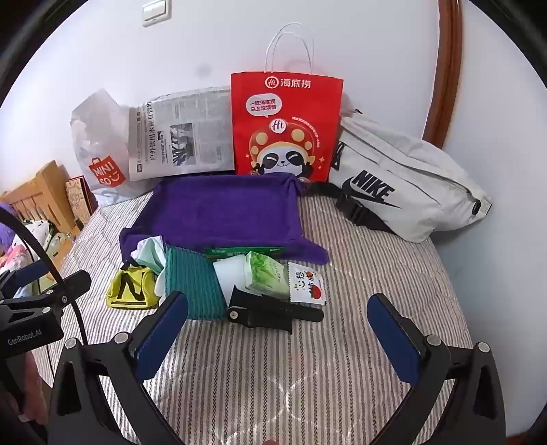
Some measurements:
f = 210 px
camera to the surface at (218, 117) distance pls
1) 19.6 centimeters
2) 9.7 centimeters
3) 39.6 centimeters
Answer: 3
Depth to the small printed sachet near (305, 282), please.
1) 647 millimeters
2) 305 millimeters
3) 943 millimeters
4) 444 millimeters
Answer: 2
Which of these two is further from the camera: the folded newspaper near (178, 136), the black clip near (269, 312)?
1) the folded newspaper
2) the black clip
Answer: 1
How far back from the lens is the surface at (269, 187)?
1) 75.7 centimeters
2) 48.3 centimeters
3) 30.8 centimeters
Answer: 2
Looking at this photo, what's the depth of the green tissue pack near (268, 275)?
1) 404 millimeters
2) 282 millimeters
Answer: 2
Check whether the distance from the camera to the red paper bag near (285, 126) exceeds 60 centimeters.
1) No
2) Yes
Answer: 1
